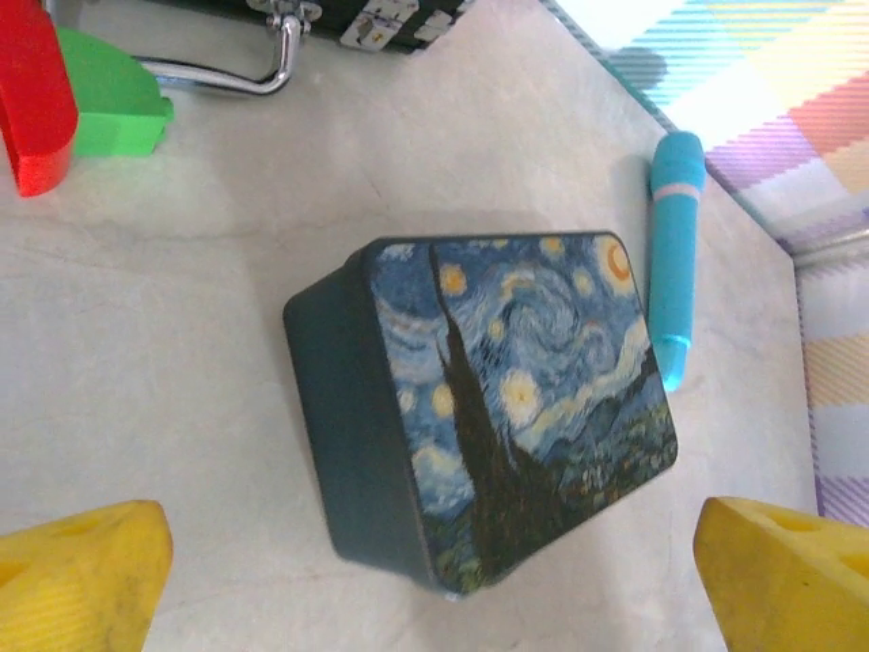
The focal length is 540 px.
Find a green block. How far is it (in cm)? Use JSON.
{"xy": [109, 109], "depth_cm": 18.5}
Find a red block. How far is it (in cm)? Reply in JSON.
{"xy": [33, 95], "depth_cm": 17.2}
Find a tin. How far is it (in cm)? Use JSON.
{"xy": [518, 408], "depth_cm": 21.4}
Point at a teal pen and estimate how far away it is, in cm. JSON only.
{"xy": [672, 260], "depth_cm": 42.9}
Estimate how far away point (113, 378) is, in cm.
19.6
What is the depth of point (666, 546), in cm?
38.5
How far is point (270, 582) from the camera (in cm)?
21.5
